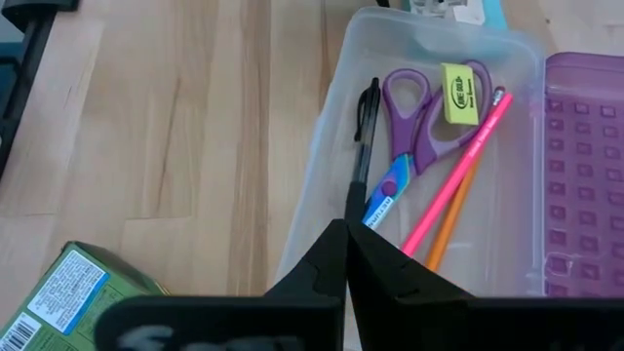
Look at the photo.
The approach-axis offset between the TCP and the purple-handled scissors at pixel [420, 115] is 13 centimetres.
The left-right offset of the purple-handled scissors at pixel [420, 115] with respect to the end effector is 6 centimetres to the right.
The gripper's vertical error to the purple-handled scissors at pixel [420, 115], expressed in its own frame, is 2 centimetres up.
